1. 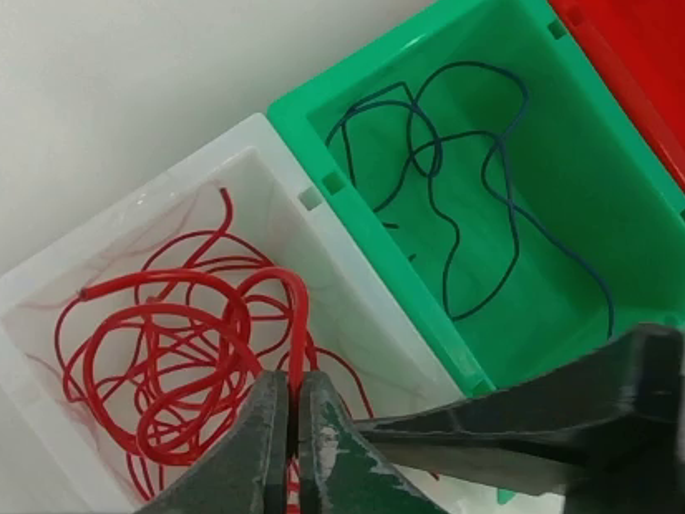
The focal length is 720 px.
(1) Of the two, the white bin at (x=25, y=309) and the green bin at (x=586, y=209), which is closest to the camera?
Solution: the white bin
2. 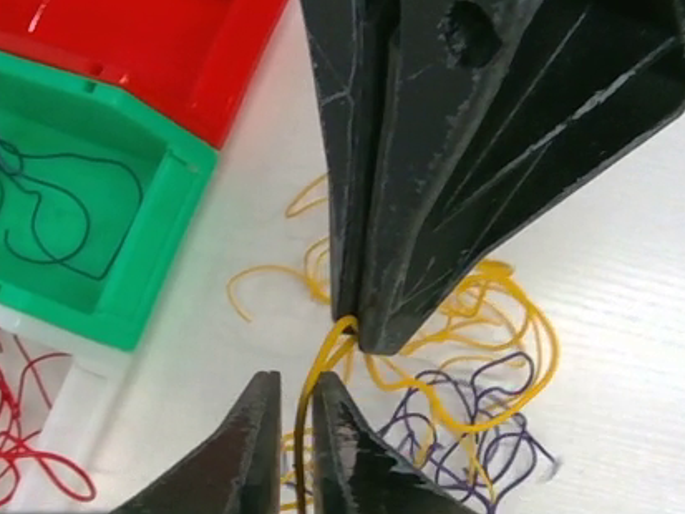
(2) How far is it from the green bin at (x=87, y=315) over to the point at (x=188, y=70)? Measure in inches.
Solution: about 6.8 inches
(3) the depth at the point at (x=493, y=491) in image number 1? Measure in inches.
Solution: about 10.9 inches
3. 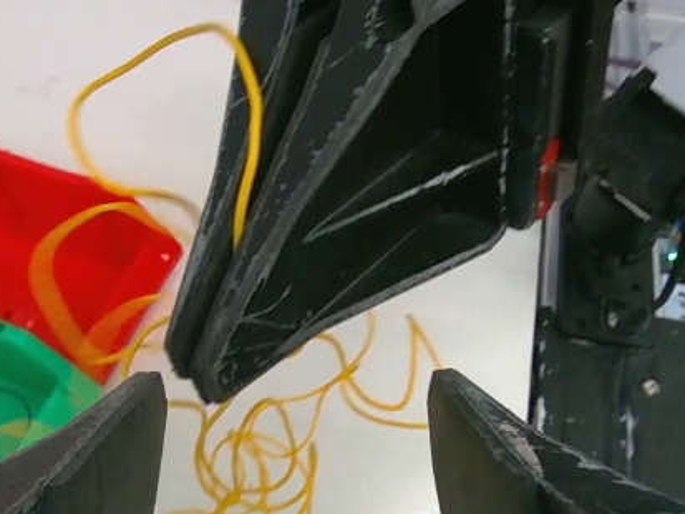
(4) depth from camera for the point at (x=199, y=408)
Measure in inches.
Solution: about 19.0 inches
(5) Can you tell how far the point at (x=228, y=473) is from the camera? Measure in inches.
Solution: about 18.0 inches
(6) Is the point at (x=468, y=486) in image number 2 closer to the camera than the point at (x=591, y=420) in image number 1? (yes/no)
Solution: no
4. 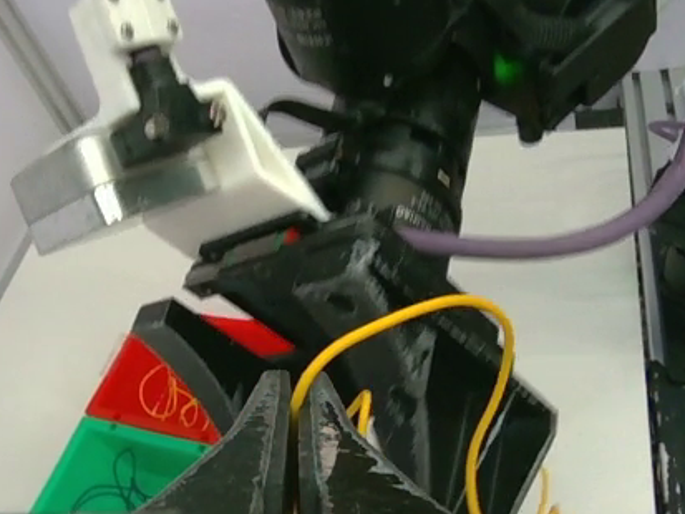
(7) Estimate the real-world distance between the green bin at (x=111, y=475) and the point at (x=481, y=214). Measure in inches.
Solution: about 17.5 inches
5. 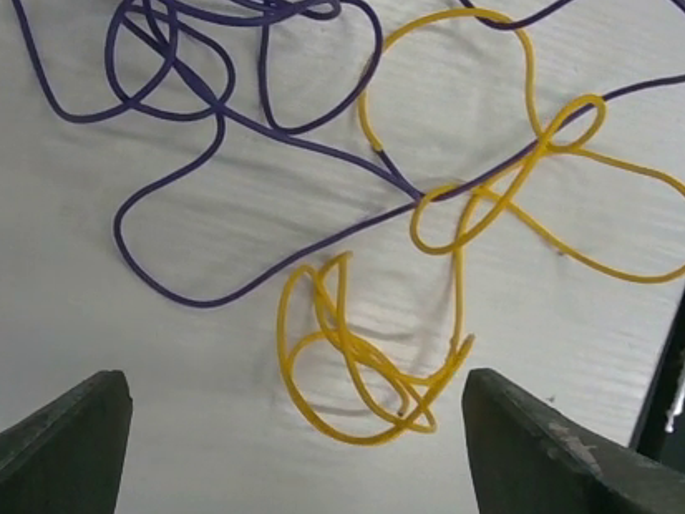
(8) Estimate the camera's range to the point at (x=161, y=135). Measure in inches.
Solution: about 7.3 inches
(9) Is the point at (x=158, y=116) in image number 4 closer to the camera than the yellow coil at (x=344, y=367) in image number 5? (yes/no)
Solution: yes
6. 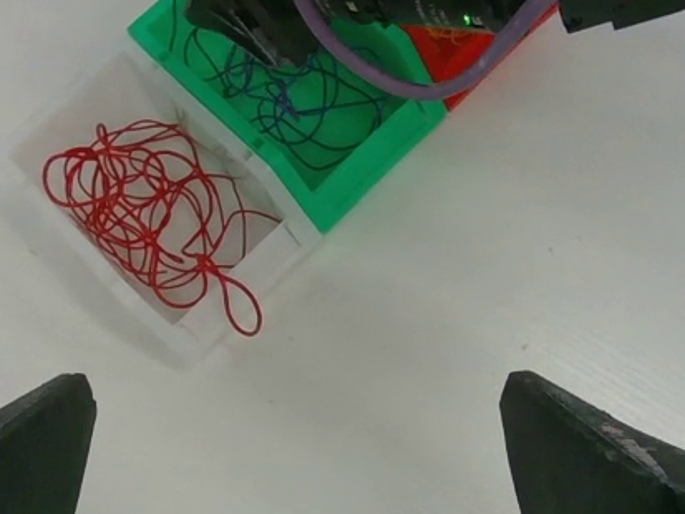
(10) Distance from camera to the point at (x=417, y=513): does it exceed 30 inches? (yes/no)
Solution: no
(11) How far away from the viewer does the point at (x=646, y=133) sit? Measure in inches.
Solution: about 20.3 inches
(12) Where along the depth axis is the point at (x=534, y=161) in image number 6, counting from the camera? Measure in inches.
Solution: about 20.2 inches
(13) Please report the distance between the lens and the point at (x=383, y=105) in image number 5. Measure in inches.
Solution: about 7.8 inches
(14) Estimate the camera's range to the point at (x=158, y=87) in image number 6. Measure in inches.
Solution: about 18.2 inches
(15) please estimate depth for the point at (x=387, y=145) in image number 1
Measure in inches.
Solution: about 13.0 inches
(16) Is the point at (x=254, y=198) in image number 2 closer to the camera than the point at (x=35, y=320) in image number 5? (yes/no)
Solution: no
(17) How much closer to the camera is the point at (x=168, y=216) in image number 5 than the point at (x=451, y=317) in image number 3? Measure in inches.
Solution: 13.6 inches
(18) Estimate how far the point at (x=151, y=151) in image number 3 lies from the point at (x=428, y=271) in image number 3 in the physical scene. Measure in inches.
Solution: about 19.3 inches
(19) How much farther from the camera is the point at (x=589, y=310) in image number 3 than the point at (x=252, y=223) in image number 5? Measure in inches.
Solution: 13.4 inches
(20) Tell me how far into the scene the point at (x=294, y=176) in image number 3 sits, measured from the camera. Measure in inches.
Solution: about 5.3 inches
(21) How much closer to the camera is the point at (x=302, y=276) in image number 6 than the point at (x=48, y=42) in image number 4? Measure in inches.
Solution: 16.9 inches
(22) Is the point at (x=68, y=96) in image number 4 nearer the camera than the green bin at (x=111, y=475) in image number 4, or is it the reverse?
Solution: the green bin at (x=111, y=475) in image number 4
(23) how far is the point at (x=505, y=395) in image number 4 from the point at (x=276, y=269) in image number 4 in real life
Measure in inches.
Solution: about 3.1 inches
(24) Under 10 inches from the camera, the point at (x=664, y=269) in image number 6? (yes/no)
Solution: no
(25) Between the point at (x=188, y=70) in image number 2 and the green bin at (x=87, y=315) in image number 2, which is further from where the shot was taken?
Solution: the point at (x=188, y=70) in image number 2
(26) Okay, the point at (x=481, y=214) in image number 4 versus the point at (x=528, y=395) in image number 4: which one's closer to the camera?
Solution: the point at (x=528, y=395) in image number 4
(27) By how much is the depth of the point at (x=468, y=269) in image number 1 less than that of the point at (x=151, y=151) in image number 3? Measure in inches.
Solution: 10.9 inches
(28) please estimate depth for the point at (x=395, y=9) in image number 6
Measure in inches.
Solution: about 12.1 inches
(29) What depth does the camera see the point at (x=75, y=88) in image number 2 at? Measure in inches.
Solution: about 14.2 inches
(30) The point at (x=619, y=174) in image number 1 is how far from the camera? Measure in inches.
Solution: about 11.3 inches
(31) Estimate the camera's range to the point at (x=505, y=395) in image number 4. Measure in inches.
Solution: about 8.5 inches
